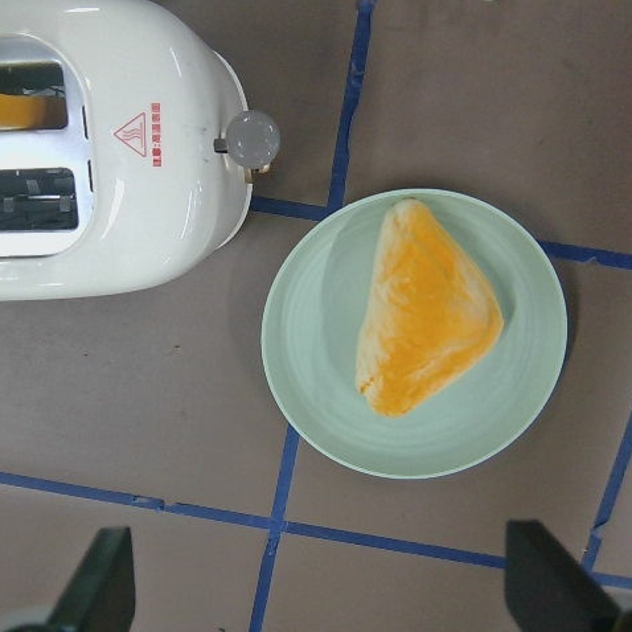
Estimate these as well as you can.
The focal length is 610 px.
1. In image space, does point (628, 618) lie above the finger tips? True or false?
false
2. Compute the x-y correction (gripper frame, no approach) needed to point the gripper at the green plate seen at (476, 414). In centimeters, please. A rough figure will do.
13 centimeters right; 4 centimeters down
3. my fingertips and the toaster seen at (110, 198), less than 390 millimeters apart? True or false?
true
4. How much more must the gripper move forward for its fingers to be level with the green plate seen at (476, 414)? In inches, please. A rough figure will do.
11 inches
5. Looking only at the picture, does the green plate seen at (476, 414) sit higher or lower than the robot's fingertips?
higher
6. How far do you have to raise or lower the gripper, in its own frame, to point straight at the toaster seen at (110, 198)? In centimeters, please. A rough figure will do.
10 centimeters up
